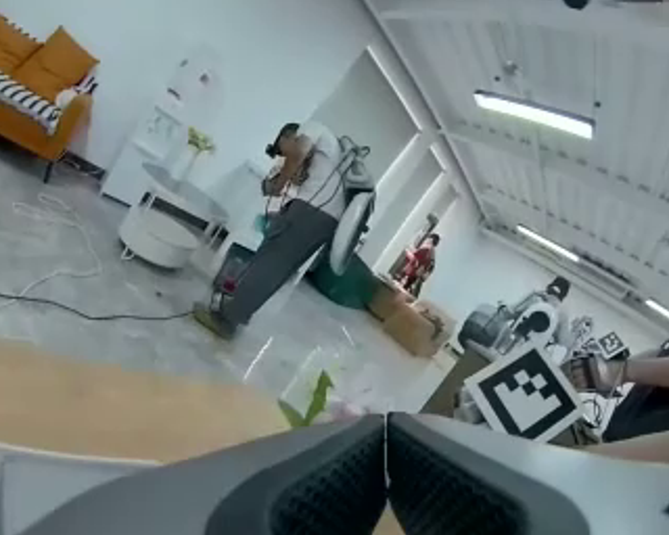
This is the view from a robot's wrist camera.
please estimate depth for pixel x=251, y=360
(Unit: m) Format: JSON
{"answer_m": 1.61}
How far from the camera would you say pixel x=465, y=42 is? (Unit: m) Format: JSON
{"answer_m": 2.46}
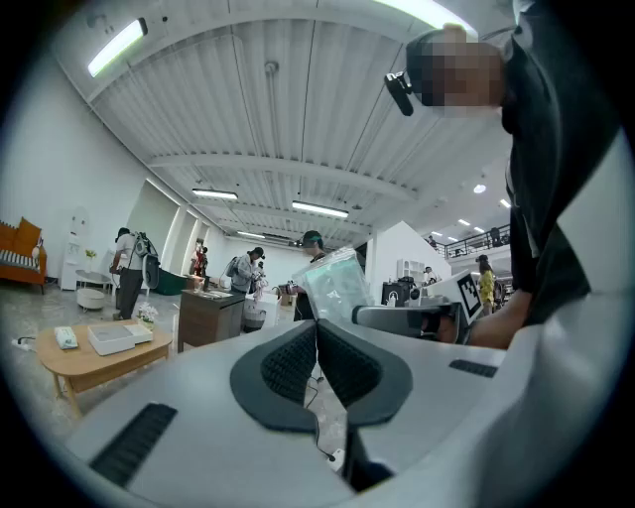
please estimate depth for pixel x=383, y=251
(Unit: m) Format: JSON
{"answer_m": 3.89}
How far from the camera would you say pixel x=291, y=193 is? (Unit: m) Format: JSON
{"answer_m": 3.24}
